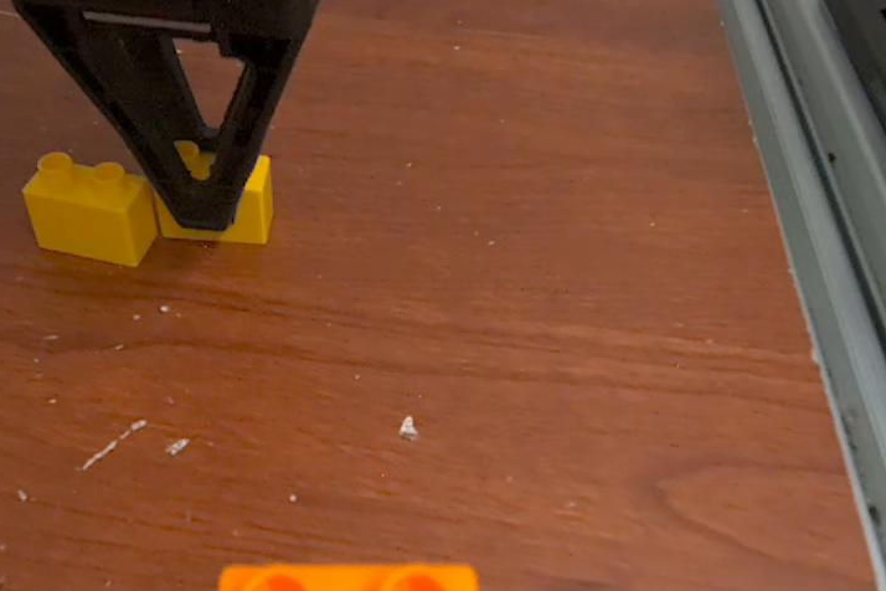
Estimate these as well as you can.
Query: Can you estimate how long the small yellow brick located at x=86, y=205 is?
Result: About 3.6 cm.
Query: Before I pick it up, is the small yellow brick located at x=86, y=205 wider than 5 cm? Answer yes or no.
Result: No.
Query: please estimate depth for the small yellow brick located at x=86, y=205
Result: About 22.6 cm.
